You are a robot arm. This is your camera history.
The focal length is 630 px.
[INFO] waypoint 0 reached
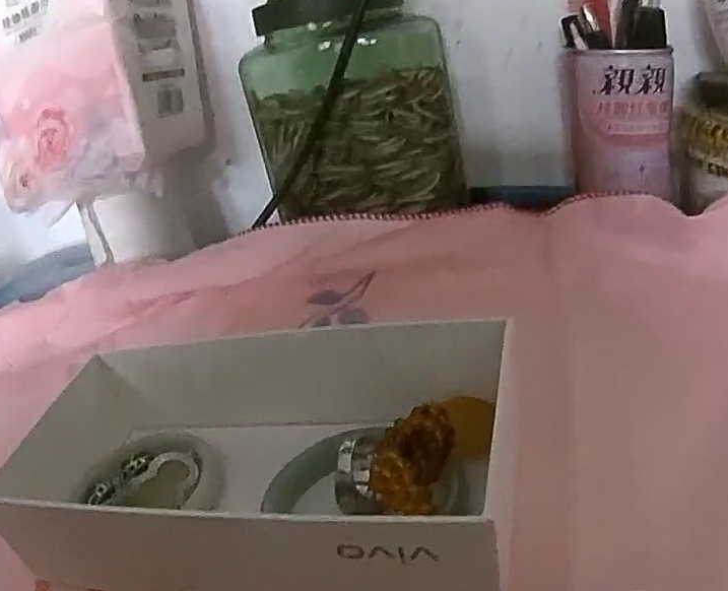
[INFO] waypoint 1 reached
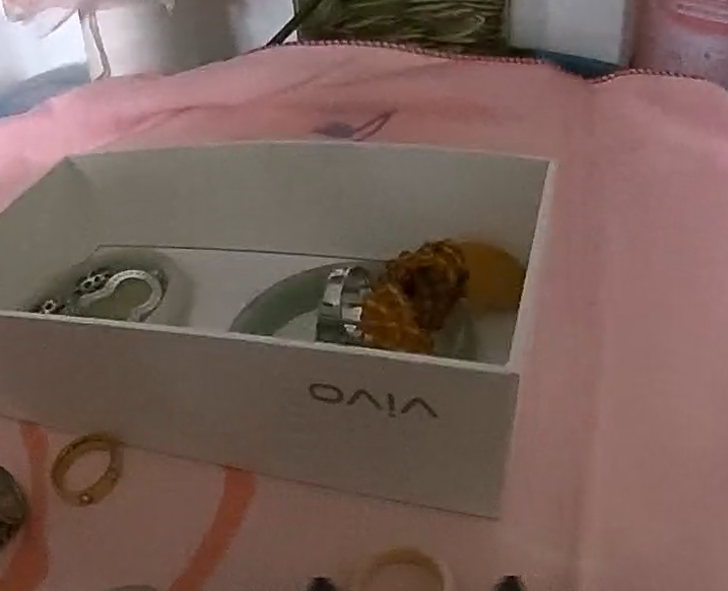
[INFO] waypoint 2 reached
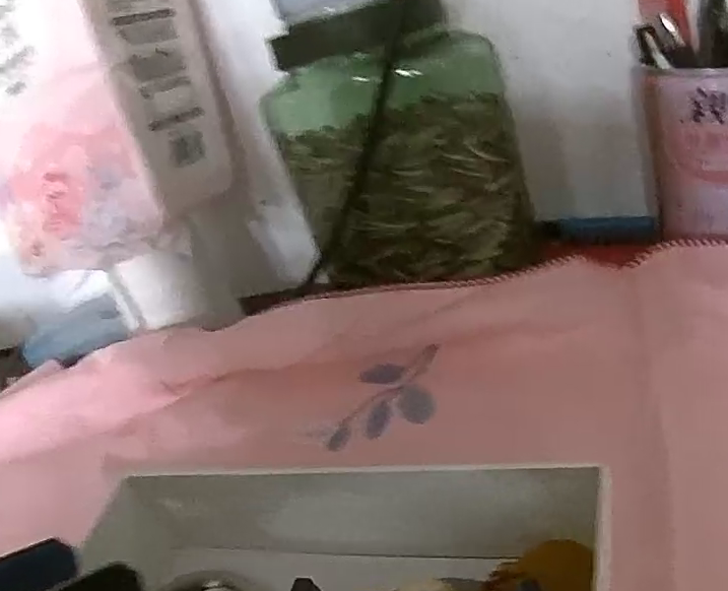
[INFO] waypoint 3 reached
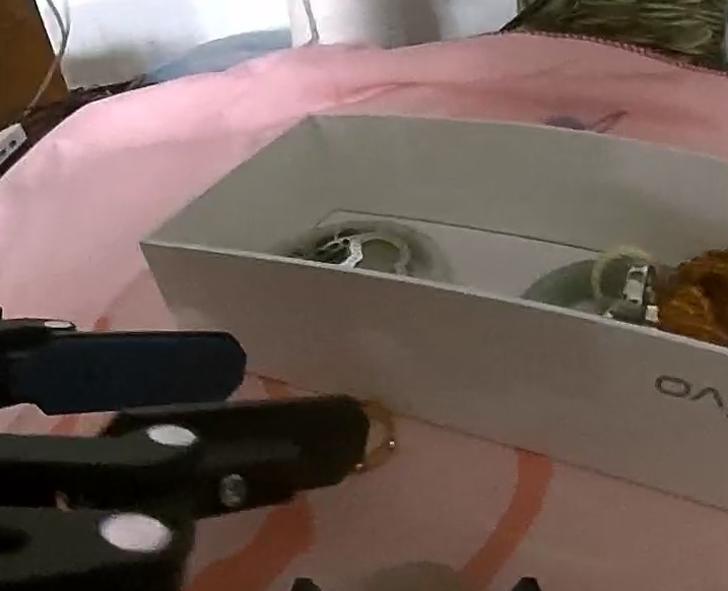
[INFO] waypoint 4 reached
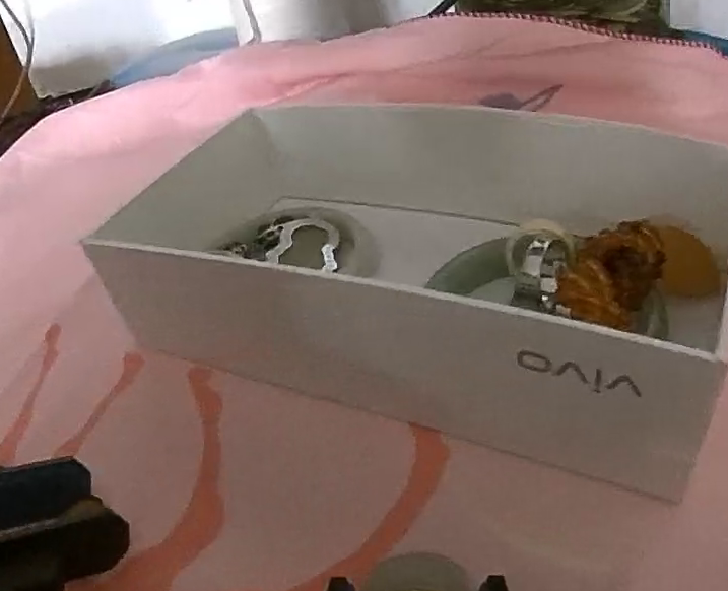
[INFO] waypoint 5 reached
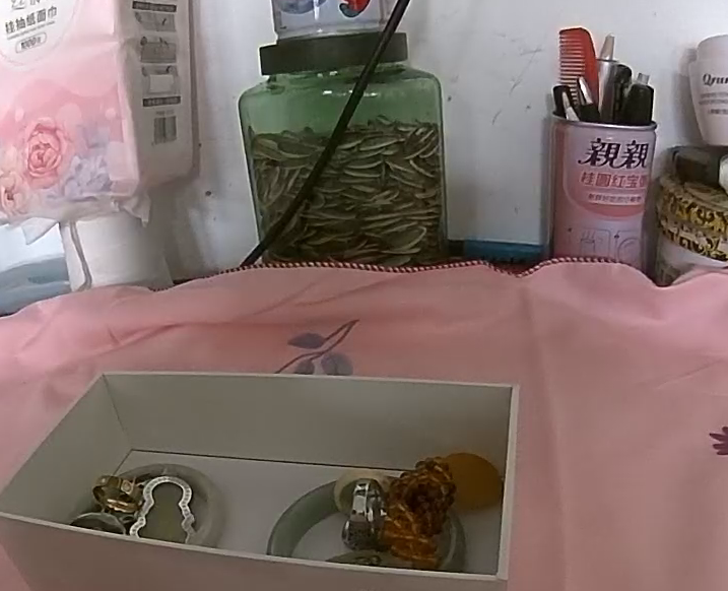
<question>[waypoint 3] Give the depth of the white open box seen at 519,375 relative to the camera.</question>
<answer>13.5cm.</answer>
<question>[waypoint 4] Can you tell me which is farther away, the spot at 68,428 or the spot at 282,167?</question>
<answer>The spot at 282,167.</answer>
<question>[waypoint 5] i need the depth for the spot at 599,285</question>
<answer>34.4cm.</answer>
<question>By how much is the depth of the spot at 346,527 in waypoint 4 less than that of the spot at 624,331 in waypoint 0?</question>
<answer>12.7cm.</answer>
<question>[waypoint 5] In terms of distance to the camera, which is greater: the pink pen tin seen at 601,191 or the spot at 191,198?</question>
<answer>The spot at 191,198.</answer>
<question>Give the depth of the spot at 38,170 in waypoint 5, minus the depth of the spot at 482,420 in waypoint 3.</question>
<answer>20.2cm.</answer>
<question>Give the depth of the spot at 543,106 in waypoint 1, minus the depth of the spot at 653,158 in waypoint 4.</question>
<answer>12.1cm.</answer>
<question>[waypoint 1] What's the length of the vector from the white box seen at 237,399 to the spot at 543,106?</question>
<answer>23.0cm.</answer>
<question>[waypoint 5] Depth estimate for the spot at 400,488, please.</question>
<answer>20.9cm.</answer>
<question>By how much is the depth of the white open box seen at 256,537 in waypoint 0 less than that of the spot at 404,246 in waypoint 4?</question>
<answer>6.4cm.</answer>
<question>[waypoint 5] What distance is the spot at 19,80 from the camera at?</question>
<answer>33.8cm.</answer>
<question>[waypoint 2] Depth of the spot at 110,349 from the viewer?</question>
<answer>36.9cm.</answer>
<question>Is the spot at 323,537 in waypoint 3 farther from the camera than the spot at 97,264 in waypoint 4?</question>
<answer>No.</answer>
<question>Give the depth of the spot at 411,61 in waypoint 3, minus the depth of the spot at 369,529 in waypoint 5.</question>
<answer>10.0cm.</answer>
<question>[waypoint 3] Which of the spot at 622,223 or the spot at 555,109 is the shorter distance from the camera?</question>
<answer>The spot at 622,223.</answer>
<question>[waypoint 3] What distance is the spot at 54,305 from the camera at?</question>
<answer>25.5cm.</answer>
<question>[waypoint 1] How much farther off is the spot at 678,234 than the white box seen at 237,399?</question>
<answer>8.5cm.</answer>
